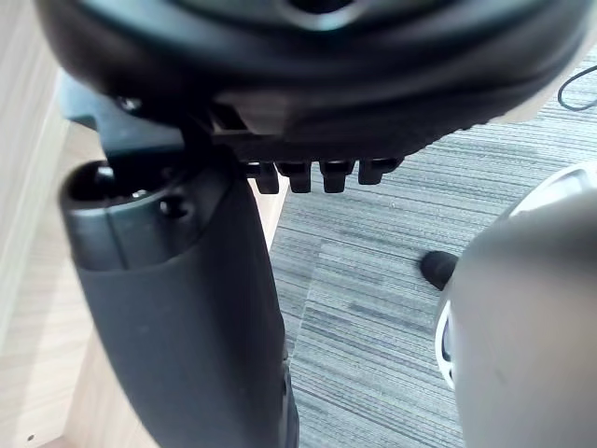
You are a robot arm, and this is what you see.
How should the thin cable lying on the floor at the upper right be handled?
Lift it gently, without yanking.
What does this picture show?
A close-up view past dark robot or gripper parts, looking down at a striped carpet, with a pale wooden surface on the left and a blurry rounded white object on the right.
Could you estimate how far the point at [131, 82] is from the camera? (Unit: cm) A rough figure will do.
5 centimeters
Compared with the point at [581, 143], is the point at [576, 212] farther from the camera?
No
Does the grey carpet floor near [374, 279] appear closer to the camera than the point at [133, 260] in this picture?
No
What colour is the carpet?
Grey, with lighter and darker stripes.
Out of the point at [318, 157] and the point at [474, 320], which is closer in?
The point at [318, 157]
